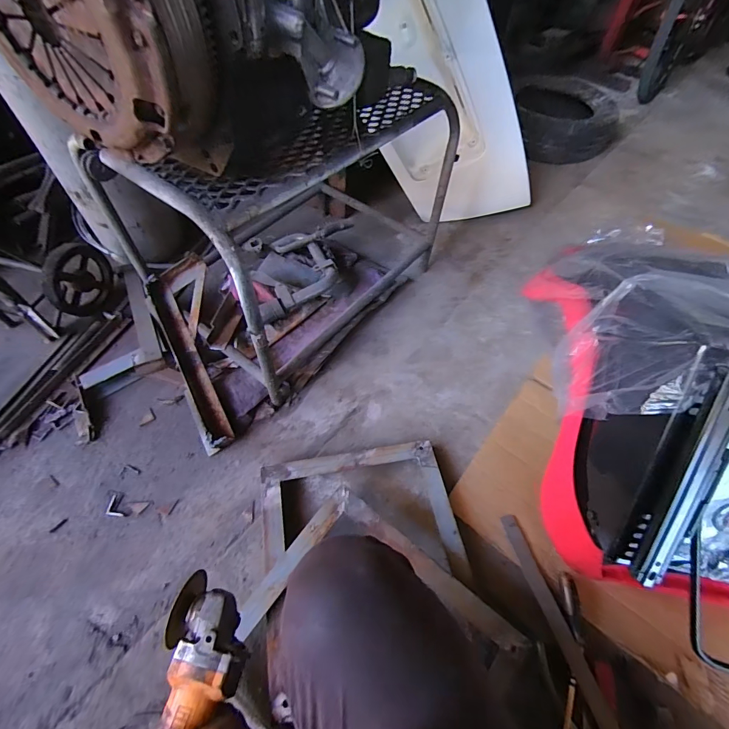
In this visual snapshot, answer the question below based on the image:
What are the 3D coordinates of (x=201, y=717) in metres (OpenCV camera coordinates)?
(-0.170, 0.370, 0.394)

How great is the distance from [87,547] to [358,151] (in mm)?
925

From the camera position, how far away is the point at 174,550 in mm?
742

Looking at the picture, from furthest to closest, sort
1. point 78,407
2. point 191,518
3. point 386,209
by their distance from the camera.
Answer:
point 386,209 > point 78,407 > point 191,518

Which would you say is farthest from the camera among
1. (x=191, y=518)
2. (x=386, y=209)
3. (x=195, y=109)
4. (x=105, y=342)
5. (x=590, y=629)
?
(x=386, y=209)

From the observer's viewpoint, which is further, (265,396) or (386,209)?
(386,209)

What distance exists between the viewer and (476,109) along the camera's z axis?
110.1cm

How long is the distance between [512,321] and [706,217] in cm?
113.6

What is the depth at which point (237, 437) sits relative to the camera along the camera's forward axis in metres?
0.852

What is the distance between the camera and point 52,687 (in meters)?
0.637

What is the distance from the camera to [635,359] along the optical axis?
2.006ft

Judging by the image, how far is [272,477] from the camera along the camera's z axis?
763mm

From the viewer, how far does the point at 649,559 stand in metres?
0.570

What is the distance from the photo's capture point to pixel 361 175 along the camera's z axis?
1.274 m

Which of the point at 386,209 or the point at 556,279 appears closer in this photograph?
the point at 556,279

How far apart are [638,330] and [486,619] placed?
0.535 metres

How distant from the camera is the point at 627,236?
51.28 inches

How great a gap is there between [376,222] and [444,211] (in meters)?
0.252

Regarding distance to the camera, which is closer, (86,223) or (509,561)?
(509,561)

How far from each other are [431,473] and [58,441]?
0.846 m

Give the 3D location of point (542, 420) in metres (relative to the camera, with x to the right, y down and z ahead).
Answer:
(0.421, 0.132, 0.890)

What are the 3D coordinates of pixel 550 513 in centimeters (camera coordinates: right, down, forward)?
(35.6, 28.5, 71.9)

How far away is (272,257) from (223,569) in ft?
2.627
